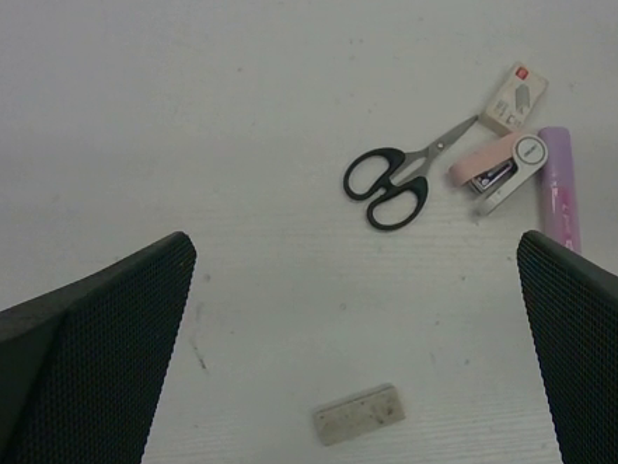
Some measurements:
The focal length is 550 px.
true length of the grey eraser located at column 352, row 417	54 millimeters
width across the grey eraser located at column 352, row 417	24 millimeters
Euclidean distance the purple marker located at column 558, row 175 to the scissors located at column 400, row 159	115 millimeters
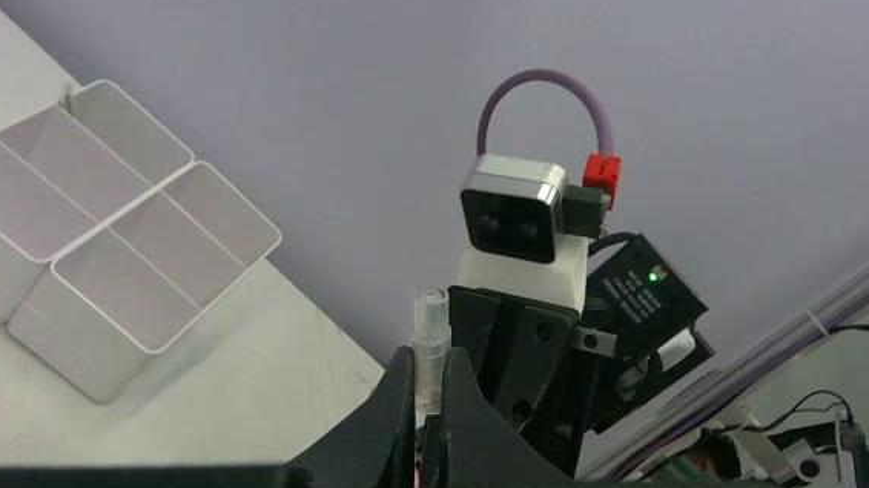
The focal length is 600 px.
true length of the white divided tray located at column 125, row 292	195 millimeters
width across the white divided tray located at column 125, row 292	94 millimeters
